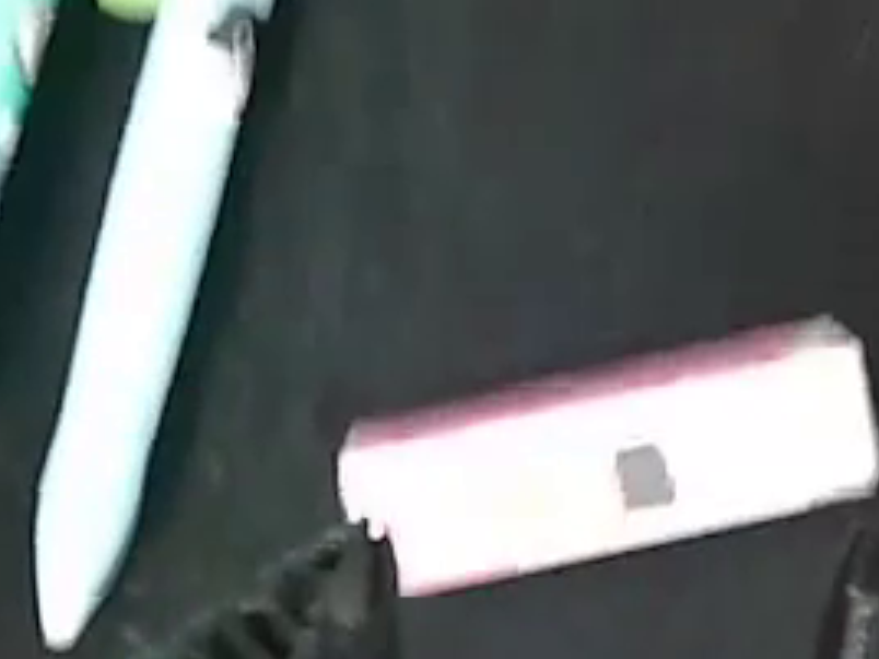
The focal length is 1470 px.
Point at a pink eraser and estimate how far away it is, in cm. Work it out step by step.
Position in the image: (608, 457)
Edge pixels: (589, 376), (628, 552)
Size in the image = √((628 − 589)² + (552 − 376)²) = 180 px
Actual size ≈ 2.0 cm
Depth = focal length × actual size ÷ size in the image = 1470 × 2.0 ÷ 180 = 16.3 cm
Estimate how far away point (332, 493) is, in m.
0.18
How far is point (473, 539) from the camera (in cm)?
15.9
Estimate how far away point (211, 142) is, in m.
0.16
